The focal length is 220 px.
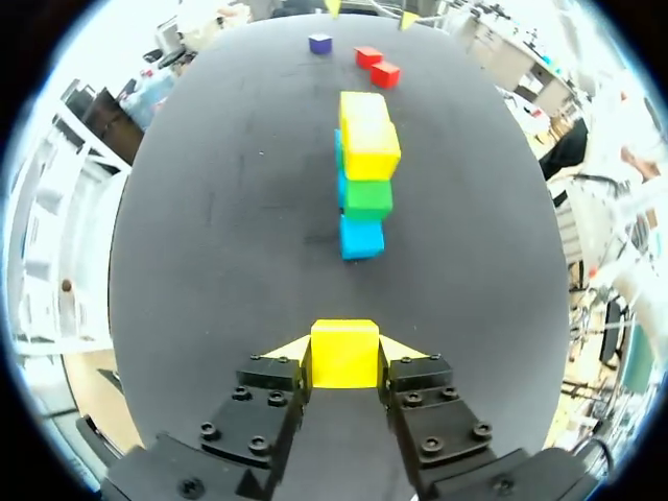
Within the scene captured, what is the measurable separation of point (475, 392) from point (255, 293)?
260 mm

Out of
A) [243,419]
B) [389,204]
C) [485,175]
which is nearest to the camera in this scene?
[243,419]

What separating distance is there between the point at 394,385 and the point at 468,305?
172mm

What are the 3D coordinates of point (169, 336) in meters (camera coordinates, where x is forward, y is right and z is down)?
(0.171, -0.190, 0.088)

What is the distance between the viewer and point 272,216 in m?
0.203

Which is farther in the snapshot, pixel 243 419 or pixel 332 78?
pixel 332 78

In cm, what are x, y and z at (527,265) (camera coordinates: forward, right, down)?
(21.3, 24.0, 1.3)

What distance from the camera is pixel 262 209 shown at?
20.4cm

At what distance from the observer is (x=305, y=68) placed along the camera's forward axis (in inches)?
9.96

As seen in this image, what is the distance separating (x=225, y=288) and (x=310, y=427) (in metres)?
0.160

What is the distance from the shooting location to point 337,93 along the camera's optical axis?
9.51 inches

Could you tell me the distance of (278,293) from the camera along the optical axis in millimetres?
190

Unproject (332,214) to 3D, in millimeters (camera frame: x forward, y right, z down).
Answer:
(207, -11, -39)

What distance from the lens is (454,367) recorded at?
185mm

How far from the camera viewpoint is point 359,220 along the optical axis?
16.7cm

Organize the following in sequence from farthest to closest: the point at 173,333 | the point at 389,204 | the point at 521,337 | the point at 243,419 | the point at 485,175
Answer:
1. the point at 485,175
2. the point at 521,337
3. the point at 173,333
4. the point at 389,204
5. the point at 243,419

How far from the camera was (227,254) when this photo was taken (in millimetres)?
193

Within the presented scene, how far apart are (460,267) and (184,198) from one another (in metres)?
0.317

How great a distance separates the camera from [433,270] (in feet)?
0.666

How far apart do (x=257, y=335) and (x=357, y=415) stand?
12.4 cm

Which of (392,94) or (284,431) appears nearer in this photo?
(284,431)

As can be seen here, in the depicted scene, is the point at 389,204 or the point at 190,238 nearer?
the point at 389,204

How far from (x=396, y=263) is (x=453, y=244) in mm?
69
